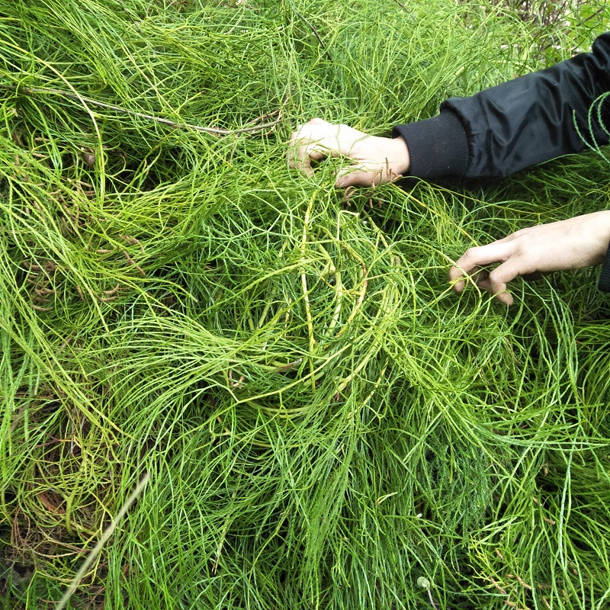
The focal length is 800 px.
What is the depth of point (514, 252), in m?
0.934
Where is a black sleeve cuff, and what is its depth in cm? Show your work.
Position in the image: (436, 146)
Opposite edges: (396, 125), (467, 164)
Apparent span = sqrt((467 - 396)**2 + (164 - 125)**2) = 81 px
Real span ~ 10.0 cm
Distance from the camera = focal length * real span / apparent span = 800 * 10.0 / 81 = 98.8 cm
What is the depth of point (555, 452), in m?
0.927
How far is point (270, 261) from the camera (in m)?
0.905
